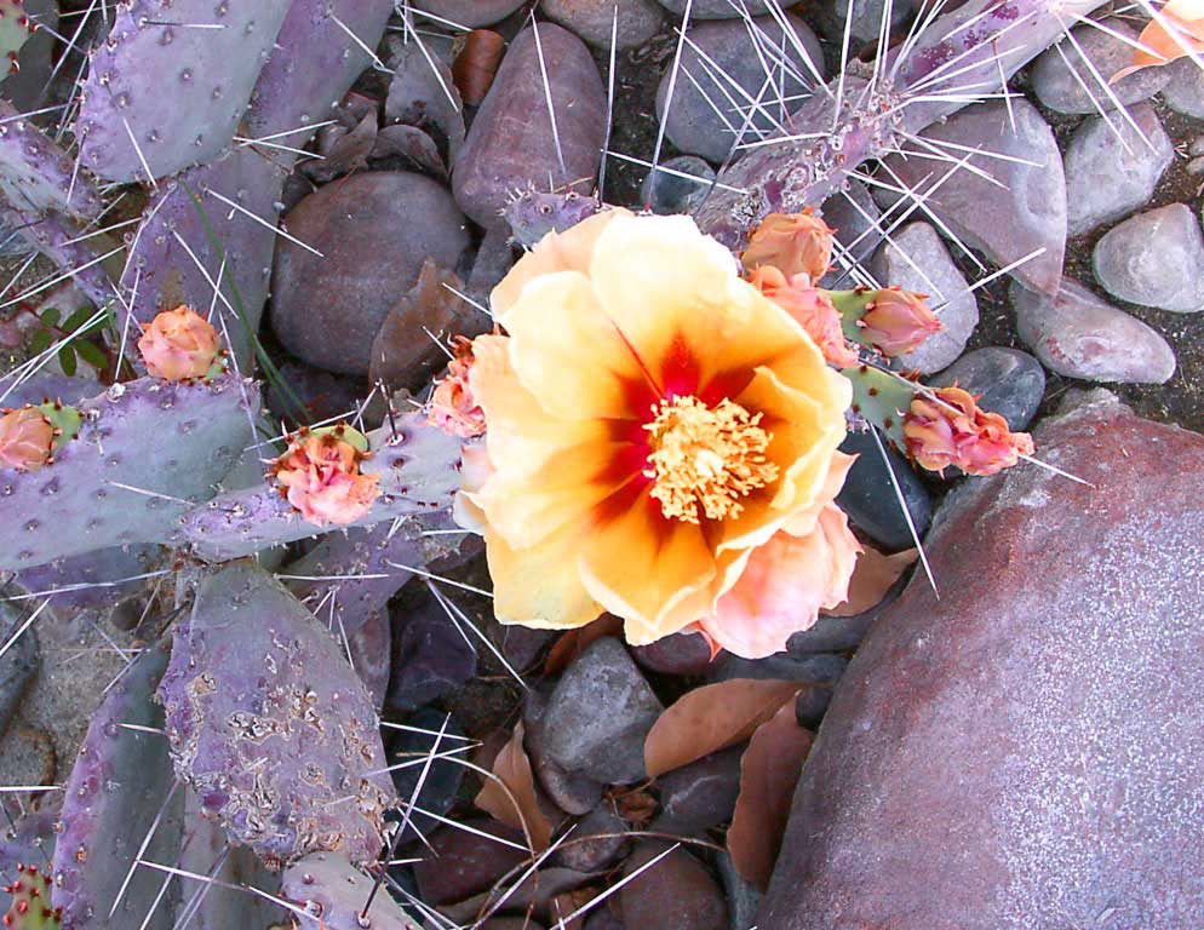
Question: the flat stone at pixel (529, 125) how wide
No need to be exact. Don't use digits.
Answer: Four centimetres.

Question: What would the purple cactus segment at pixel (273, 724) measure tip to tip? No need to be exact. Don't use digits.
Answer: Seven centimetres.

Question: Before I pick it up, is the cactus flower at pixel (653, 438) wider than 17 centimetres?
Answer: No.

Question: Tell me how far it is between the flower petal at pixel (574, 352) and the purple cactus segment at pixel (273, 724). No need to be exact. Don't use digits.
Answer: Thirteen centimetres.

Question: Does the purple cactus segment at pixel (273, 724) have a width larger than 2.6 centimetres?
Answer: Yes.

Question: Which is further into the scene, the cactus flower at pixel (653, 438) or the gray rock at pixel (359, 263)?
Answer: The gray rock.

Question: how long is the thing, the gray rock at pixel (359, 263)
No need to be exact. Don't use digits.
Answer: Six centimetres.

Question: which of the purple cactus segment at pixel (273, 724) and the fallen leaf at pixel (767, 793) does the camera see from farther away
Answer: The fallen leaf.

